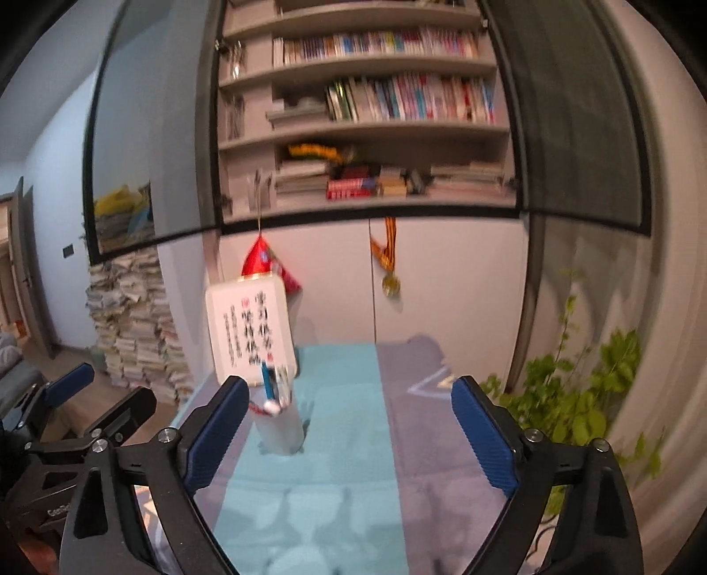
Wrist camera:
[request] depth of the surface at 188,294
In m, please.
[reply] 0.857m
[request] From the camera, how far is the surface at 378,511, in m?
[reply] 0.278m
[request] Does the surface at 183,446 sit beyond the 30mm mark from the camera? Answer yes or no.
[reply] Yes
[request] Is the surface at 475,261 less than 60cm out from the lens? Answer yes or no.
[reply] No
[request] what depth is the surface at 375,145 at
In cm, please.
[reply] 93.4cm
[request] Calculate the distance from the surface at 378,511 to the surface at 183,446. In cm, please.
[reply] 32.4cm
